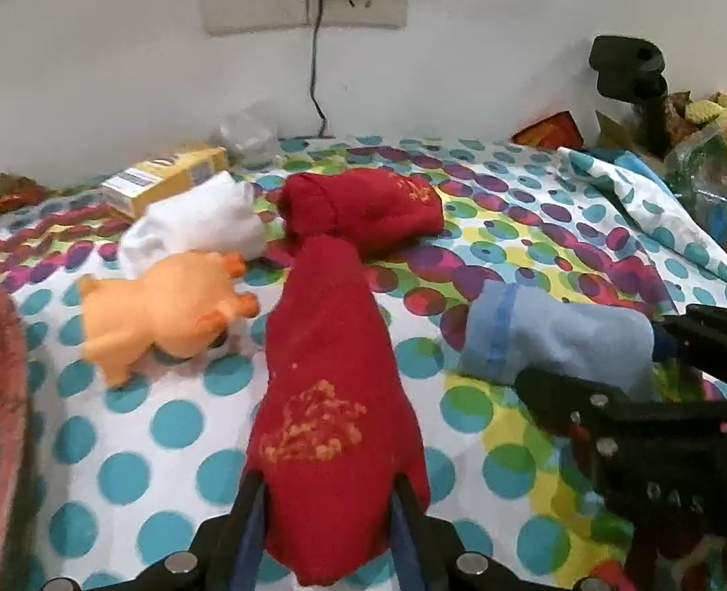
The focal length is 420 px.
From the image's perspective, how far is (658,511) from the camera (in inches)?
3.61

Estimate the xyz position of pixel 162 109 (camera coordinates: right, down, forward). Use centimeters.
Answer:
(-17.4, -17.7, 32.2)

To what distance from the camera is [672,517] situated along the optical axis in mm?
88

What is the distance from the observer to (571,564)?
0.121m

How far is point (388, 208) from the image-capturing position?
231mm

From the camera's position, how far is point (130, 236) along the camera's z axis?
0.207m

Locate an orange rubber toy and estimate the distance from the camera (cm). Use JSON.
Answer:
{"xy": [163, 317], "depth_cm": 15.7}

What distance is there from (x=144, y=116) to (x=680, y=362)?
44.5cm

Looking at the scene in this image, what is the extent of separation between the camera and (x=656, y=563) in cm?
11.7

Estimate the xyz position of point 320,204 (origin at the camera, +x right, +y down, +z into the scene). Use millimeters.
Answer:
(-21, -46, 206)

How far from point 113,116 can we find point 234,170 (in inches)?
5.31

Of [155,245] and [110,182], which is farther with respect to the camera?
[110,182]

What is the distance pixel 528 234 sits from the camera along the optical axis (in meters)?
0.280

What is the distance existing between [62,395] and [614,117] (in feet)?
1.906

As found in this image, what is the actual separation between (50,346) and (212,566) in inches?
7.48

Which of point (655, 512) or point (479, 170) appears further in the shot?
point (479, 170)

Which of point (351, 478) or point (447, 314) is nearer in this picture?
point (351, 478)

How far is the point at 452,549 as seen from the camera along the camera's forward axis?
0.245ft

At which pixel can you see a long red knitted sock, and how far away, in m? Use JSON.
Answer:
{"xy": [330, 405], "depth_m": 0.104}

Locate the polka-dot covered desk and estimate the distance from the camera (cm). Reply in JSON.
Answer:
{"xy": [169, 440], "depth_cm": 15.2}
